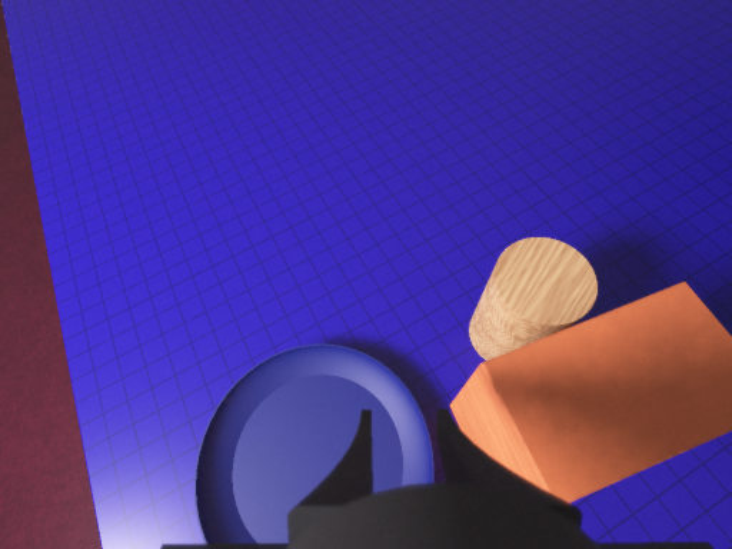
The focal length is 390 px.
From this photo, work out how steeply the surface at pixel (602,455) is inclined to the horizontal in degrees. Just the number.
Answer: 0
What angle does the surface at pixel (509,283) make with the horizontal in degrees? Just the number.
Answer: 0
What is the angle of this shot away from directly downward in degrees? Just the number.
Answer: 27
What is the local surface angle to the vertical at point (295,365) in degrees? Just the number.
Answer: 56
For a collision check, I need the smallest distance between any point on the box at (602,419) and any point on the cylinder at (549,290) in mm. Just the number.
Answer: 6
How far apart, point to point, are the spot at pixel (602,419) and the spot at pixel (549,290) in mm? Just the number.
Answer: 69
